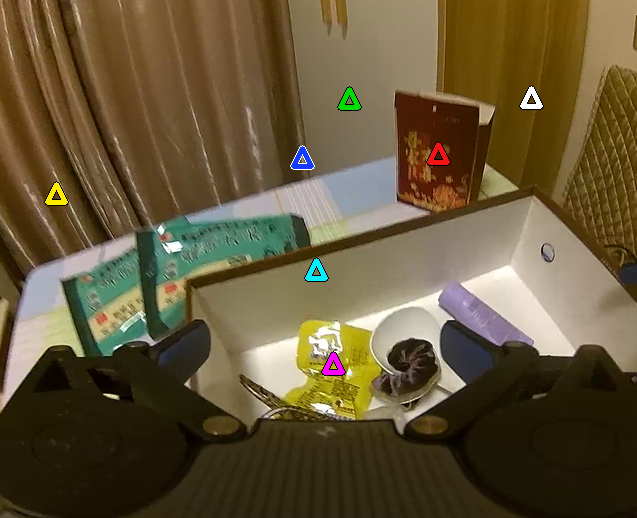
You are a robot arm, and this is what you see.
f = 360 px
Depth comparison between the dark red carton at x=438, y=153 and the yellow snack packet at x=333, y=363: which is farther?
The dark red carton.

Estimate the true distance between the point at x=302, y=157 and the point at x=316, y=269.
Roughly 47.9 in.

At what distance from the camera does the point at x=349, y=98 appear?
Roughly 33.7 in.

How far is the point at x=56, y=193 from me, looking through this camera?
Roughly 41.6 in.

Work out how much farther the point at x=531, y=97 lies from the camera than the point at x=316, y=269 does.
Roughly 12.7 in.

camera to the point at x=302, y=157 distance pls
Roughly 56.2 in.

